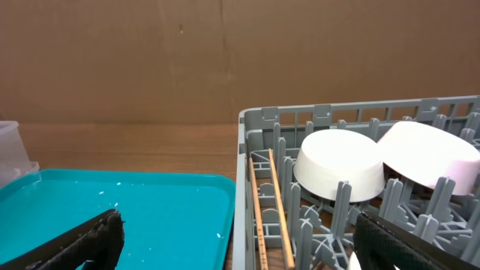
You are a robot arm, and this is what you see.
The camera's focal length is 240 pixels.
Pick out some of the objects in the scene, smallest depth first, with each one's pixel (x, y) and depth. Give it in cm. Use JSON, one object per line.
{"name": "wooden chopstick", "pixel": [286, 244], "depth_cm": 25.4}
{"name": "wooden chopstick", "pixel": [262, 245], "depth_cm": 27.2}
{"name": "white bowl", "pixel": [423, 154], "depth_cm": 28.2}
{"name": "gray plastic dish rack", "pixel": [318, 228], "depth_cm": 29.1}
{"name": "white bowl", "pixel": [327, 158], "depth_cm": 29.3}
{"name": "turquoise tray", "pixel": [172, 220], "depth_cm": 34.0}

